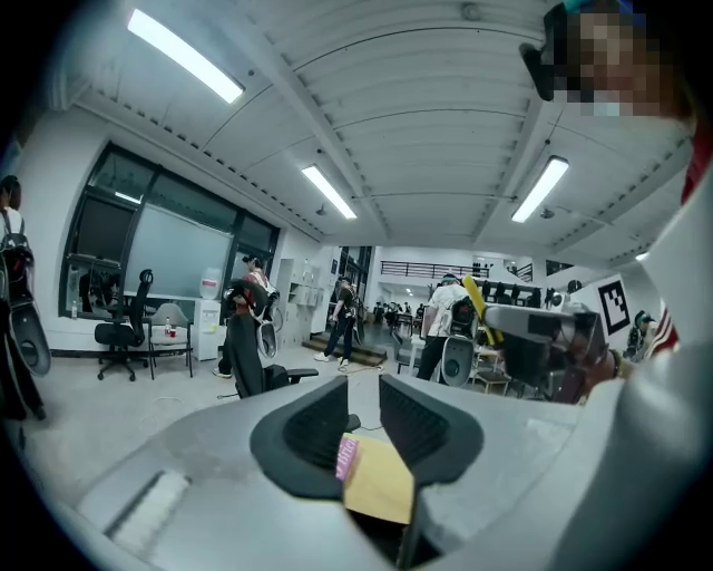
Estimate the true distance between the point at (481, 316) and the point at (414, 239). A rough figure will do.
roughly 12 feet
Give me the depth of the point at (409, 214). A rough figure will do.
roughly 9 feet
Please determine whether the point at (236, 293) is closer to the camera than the point at (481, 316).
no
Determine whether the point at (504, 283) is positioned farther from the camera than the point at (414, 239).
no
What's the distance between the point at (236, 293) and the point at (409, 214)? A rough figure will do.
roughly 10 feet
